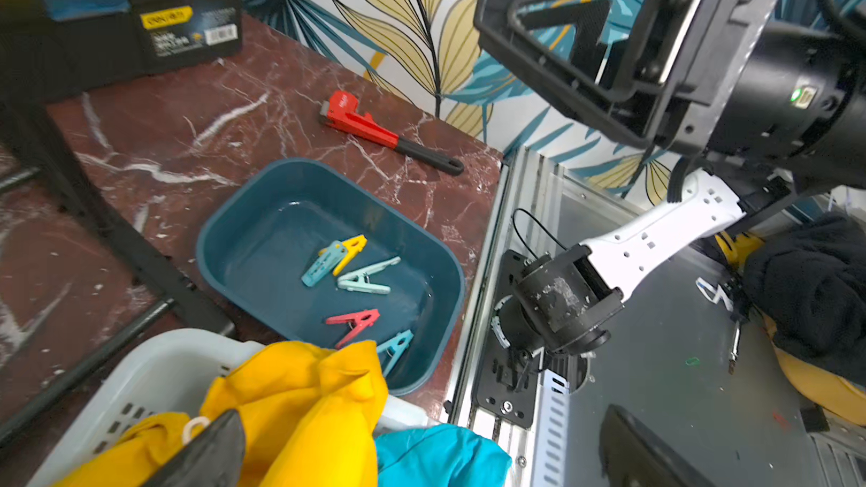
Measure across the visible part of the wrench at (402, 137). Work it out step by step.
True size ≈ 22.1 cm
Opposite edges: (324, 102), (464, 165)
Size in pixels = sqrt((464 - 324)^2 + (165 - 102)^2) = 154 px
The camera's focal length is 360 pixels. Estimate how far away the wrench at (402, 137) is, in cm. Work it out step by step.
Depth = focal length * true size / size in pixels = 360 * 22.1 / 154 = 51.7 cm
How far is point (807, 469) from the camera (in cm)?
48.0
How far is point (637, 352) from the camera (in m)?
0.49
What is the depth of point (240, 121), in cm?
47.5
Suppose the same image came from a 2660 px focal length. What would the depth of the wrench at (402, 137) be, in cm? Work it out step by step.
Depth = focal length * true size / size in pixels = 2660 * 22.1 / 154 = 381.7 cm
